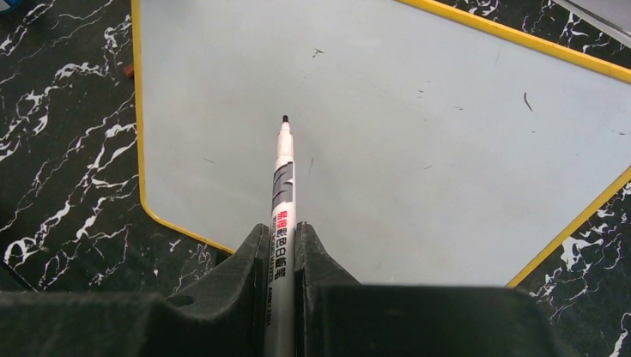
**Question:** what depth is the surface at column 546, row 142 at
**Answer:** The depth is 0.237 metres.

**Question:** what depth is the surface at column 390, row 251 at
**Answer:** The depth is 0.327 metres.

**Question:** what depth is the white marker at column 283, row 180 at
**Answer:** The depth is 0.160 metres.

